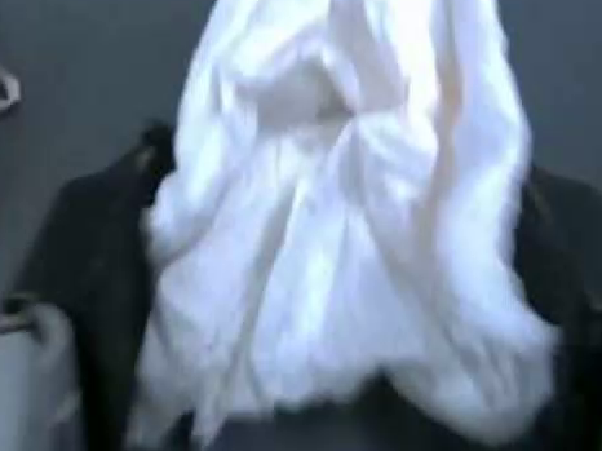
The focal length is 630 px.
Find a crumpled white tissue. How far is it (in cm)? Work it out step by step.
Location: (352, 151)
Endpoints: (175, 158), (530, 156)
Apparent size = √((530 - 175)² + (158 - 156)²) = 355 px
Actual size ≈ 6.2 cm
Depth = focal length · actual size / apparent size = 630 · 6.2 / 355 = 11.0 cm
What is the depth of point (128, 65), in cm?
14.6
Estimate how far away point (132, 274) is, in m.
0.104
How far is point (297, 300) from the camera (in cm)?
10.8
